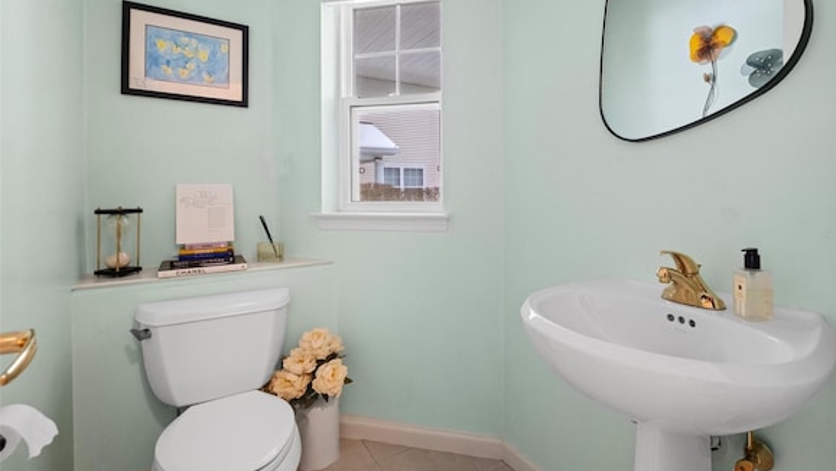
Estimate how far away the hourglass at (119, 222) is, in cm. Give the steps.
Opposite edges: (118, 206), (118, 277)
Physical size ≈ 27.7 cm
Size in pixels = 277 - 206 = 71 px
Focal length ≈ 410 px
Distance = focal length × physical size / size in pixels = 410 × 27.7 / 71 = 160.0 cm
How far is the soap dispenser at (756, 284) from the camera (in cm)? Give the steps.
Opposite edges: (753, 247), (753, 321)
Physical size ≈ 14.4 cm
Size in pixels = 321 - 247 = 74 px
Distance = focal length × physical size / size in pixels = 410 × 14.4 / 74 = 79.8 cm
